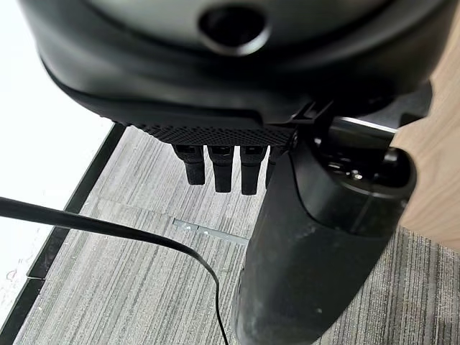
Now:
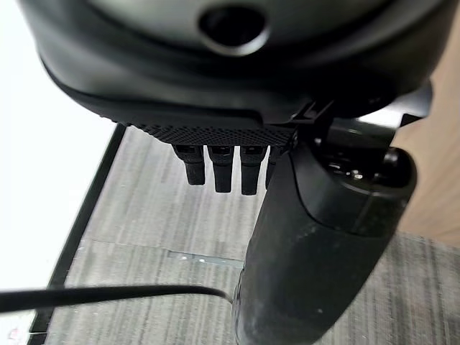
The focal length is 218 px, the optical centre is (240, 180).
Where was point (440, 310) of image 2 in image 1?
[434, 313]
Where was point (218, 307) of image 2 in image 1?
[216, 279]
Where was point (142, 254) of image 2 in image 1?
[147, 218]
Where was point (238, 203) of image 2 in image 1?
hidden
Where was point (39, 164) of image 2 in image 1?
[56, 112]
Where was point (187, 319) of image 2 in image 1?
[184, 285]
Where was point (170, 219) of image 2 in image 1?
[179, 189]
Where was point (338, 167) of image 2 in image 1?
on the gripper
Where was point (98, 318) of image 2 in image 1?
[96, 272]
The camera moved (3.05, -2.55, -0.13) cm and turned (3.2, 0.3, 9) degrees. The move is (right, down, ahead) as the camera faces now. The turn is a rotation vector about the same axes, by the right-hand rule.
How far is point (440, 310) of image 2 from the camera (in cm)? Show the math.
Match in image 1: (434, 313)
Lens distortion: small
Without the rotation = (434, 313) rotated by (-3.2, -0.3, -9) degrees = (458, 296)
Disparity in x = 458 - 440 = 18 px
Pixels from centre = 458 - 240 = 218 px
Depth = (focal length × move right - pixels from centre × move ahead) / disparity = (218 × 3.05 - 218 × (-0.13)) / 18 = (664.9 - (-28.34)) / 18 = 693.24 / 18 = 38.5 cm
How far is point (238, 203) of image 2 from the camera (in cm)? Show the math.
Match in image 1: hidden, so can't triangulate
Depth ≈ 59.5 cm
